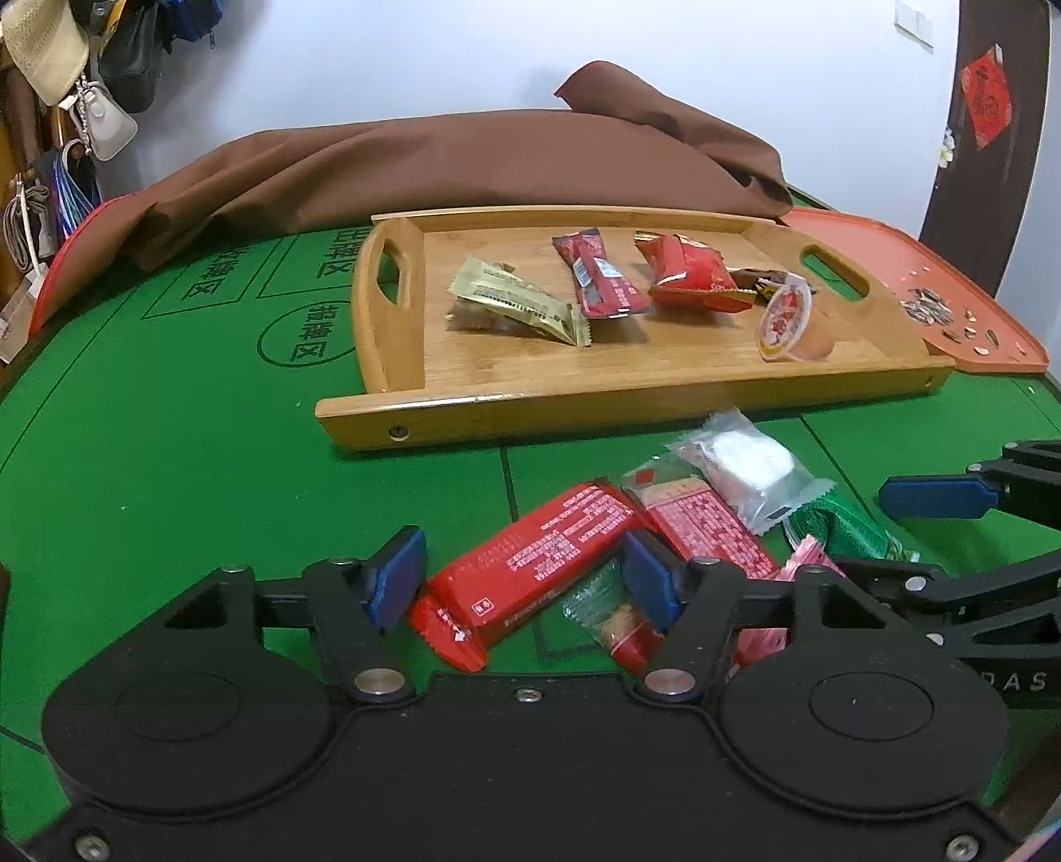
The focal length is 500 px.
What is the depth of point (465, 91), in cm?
81.4
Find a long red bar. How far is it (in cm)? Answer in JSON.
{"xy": [543, 557], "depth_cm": 15.1}
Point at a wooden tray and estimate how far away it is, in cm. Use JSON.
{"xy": [410, 412], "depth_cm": 19.2}
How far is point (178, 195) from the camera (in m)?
0.337
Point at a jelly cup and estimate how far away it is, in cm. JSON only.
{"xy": [789, 322], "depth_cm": 23.8}
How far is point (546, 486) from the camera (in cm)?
19.9
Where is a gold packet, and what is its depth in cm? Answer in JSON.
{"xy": [517, 309], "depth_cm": 25.4}
